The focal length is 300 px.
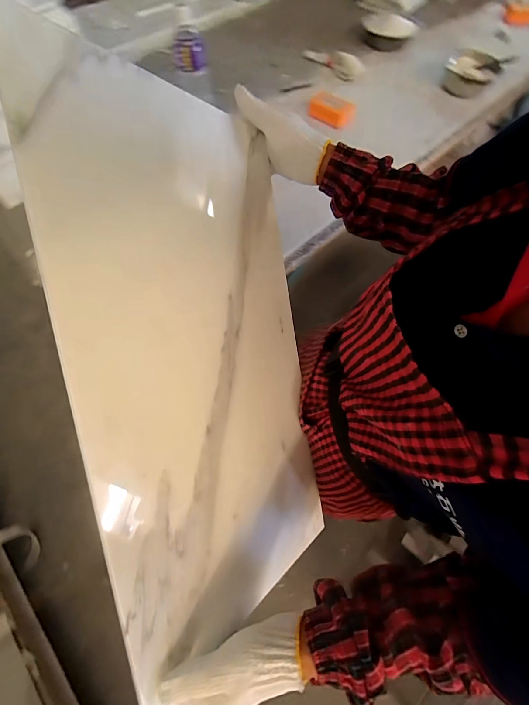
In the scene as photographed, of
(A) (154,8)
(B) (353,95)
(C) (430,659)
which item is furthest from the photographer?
(A) (154,8)

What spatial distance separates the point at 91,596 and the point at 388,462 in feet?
4.14

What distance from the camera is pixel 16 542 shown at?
977 mm

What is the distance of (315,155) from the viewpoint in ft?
1.27

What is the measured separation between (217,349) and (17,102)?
0.26 m

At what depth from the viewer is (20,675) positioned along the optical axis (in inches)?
29.59

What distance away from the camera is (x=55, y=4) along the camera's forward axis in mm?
499

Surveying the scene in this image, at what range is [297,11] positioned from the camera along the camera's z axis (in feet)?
3.25

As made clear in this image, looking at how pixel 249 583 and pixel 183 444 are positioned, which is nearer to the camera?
pixel 183 444

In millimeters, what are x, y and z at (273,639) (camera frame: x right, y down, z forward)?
(9, 262, 277)

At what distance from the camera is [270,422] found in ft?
1.37

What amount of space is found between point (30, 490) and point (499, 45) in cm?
211.9

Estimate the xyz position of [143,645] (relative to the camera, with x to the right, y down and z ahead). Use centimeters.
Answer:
(-10.8, 26.2, 27.1)

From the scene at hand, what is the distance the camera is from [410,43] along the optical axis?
0.85m

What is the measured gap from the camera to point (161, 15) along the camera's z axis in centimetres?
94.3

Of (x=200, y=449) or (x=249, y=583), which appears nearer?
(x=200, y=449)

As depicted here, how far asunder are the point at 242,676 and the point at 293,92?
109.9cm

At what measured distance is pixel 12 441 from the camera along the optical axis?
1.15 meters

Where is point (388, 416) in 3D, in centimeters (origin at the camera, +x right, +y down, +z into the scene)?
(9.8, 5.1, 23.8)

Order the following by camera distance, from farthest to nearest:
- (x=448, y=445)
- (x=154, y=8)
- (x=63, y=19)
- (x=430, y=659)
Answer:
(x=154, y=8)
(x=63, y=19)
(x=430, y=659)
(x=448, y=445)

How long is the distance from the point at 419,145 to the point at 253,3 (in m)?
0.81

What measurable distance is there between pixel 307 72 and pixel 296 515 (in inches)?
42.86

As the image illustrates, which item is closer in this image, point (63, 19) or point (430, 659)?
point (430, 659)
